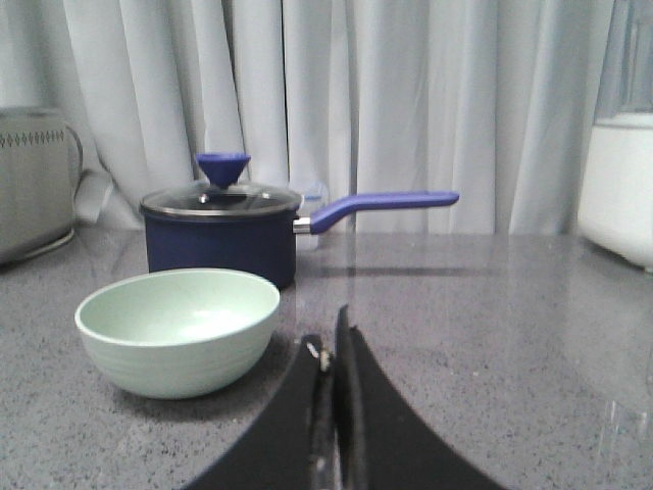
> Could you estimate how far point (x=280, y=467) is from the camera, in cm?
6.6 cm
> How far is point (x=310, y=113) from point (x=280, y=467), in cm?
69.3 cm
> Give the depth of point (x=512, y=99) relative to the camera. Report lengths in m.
0.716 m
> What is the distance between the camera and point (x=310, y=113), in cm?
72.7 cm
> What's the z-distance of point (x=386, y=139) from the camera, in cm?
72.3 cm
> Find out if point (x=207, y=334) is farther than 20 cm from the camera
Yep
